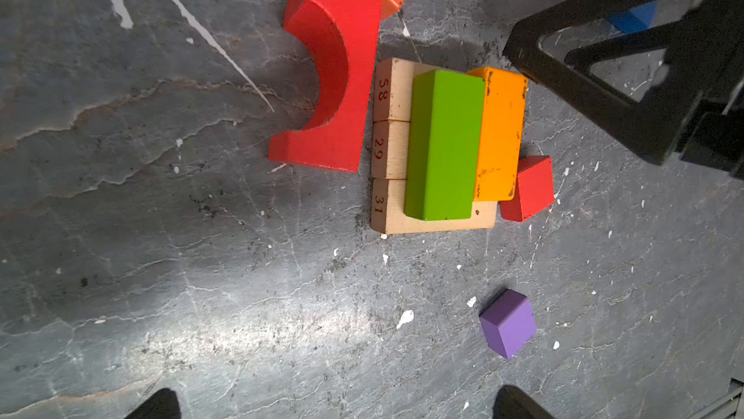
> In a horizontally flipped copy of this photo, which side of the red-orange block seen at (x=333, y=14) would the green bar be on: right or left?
Left
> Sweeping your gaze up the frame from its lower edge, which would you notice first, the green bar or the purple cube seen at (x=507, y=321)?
The purple cube
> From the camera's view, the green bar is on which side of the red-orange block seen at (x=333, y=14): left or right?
Right
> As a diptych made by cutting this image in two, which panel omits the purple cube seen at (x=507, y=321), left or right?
Left
